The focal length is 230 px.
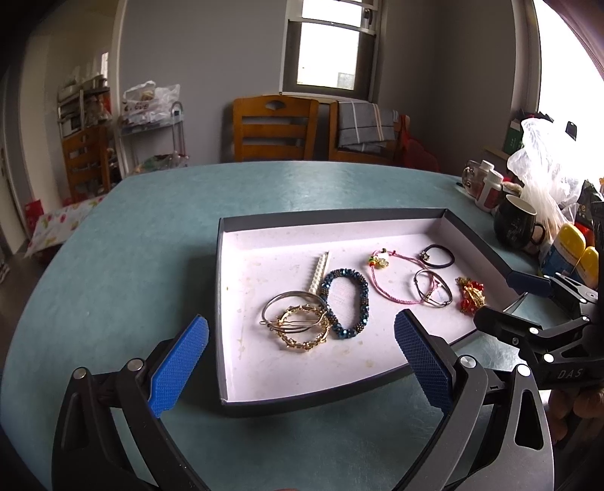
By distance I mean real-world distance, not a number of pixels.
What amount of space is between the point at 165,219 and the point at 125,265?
0.098 m

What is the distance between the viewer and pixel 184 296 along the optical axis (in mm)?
187

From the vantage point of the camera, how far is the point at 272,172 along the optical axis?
1.436 feet

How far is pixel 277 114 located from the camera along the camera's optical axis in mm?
1009

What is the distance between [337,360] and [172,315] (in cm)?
13.7

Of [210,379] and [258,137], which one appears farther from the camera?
[258,137]

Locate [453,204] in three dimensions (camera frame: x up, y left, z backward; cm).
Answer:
(9.5, -31.7, -40.9)

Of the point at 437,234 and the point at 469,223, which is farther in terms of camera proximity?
the point at 469,223

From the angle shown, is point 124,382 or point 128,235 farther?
point 128,235

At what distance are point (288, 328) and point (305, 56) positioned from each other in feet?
4.489

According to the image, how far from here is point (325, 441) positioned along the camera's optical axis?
0.345ft

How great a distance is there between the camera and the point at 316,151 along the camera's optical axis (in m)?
1.115

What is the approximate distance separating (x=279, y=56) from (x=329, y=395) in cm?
130.8

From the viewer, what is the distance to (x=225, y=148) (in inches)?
44.14

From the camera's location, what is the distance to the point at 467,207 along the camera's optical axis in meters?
0.409

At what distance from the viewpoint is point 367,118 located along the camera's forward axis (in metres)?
0.961

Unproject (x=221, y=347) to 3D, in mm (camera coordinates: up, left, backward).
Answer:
(-56, 47, -120)
